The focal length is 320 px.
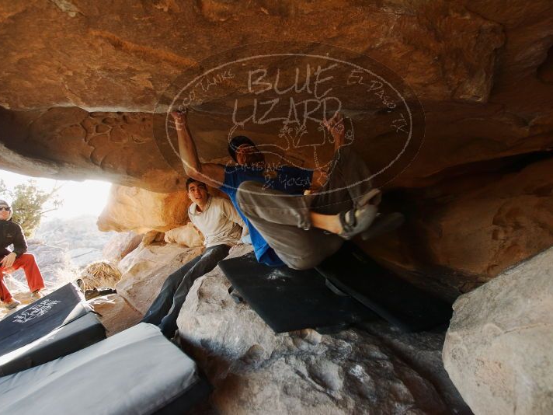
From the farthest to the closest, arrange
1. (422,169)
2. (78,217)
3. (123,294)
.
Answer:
(78,217) → (123,294) → (422,169)

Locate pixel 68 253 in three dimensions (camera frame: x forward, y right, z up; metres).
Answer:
(19.39, -12.33, -2.75)

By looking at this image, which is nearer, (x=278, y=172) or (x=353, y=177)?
(x=353, y=177)

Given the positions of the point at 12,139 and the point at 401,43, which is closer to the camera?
the point at 401,43

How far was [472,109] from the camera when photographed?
1965 mm

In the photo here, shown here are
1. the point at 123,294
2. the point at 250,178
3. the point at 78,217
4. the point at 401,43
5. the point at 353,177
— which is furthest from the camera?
the point at 78,217

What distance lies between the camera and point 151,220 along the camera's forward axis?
5.32 metres

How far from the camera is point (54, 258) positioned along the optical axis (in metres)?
17.6

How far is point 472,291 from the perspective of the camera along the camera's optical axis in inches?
53.3

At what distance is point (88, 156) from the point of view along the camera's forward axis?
3144 mm

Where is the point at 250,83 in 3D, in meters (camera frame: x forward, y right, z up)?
(1.66, -0.13, 0.65)

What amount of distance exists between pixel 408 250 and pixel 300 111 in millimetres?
1718

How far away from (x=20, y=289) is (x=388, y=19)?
826cm

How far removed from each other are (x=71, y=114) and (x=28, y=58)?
4.70ft

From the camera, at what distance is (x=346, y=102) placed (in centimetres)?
185

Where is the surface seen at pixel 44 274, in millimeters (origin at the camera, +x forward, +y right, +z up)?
(15081, -10672, -3096)

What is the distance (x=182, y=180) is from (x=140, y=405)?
2919 mm

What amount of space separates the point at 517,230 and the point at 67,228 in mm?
29581

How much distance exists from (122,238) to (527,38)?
8959 mm

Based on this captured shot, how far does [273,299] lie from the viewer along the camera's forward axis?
2.01m

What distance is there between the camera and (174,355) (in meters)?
1.71

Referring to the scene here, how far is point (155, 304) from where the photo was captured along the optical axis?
2941 mm

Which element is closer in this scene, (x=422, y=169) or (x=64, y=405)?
(x=64, y=405)
